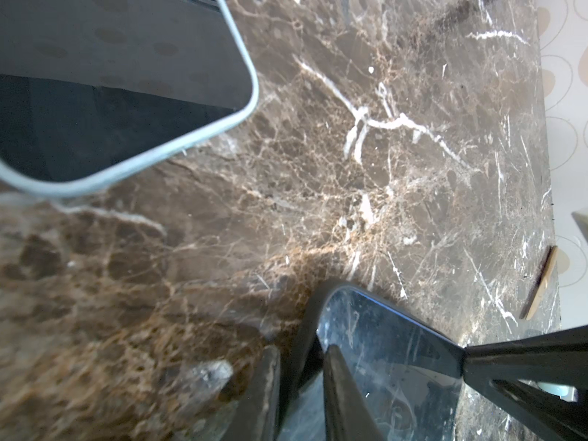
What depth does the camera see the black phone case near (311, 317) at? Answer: The camera is 10.2 cm from the black phone case near (311, 317).
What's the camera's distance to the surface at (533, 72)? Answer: 38.4 cm from the camera.
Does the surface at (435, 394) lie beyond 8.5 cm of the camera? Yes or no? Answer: yes
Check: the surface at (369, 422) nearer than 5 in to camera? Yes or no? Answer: yes
